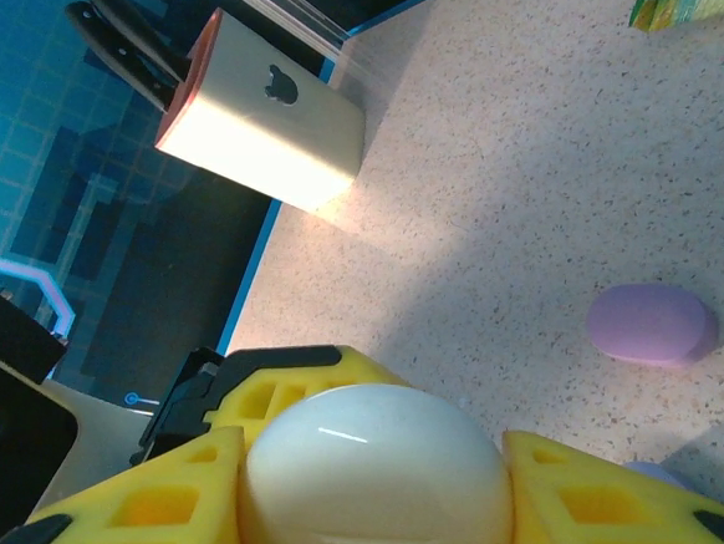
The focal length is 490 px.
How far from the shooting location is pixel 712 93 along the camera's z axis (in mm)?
278

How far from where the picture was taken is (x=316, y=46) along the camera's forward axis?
77.2 cm

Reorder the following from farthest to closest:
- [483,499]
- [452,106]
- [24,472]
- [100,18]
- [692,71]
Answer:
[100,18]
[452,106]
[692,71]
[24,472]
[483,499]

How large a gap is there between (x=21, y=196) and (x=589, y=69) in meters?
0.66

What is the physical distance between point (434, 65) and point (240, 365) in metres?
0.48

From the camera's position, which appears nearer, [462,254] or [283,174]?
[462,254]

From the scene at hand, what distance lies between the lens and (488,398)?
1.087 ft

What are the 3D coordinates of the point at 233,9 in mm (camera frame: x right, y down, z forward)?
(-194, -395, 738)

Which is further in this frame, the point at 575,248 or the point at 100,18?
the point at 100,18

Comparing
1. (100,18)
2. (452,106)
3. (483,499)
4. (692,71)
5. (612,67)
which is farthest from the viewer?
(100,18)

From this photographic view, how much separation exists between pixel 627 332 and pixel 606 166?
0.13 meters

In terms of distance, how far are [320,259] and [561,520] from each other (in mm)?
536

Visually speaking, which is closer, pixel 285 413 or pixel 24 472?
pixel 285 413

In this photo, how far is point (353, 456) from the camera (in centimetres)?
7.2

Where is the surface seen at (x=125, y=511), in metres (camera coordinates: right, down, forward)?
(-0.033, 0.034, 0.068)

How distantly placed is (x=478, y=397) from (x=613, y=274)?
4.81 inches

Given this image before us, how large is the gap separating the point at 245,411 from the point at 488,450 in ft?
0.21

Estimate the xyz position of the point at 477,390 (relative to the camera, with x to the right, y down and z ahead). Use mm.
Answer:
(81, 84, 342)

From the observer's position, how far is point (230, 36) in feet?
1.65

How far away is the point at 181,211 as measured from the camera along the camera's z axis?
0.73 m

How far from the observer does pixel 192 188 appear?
738mm

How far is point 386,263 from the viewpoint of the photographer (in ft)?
1.57

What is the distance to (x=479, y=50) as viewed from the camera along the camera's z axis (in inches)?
18.64
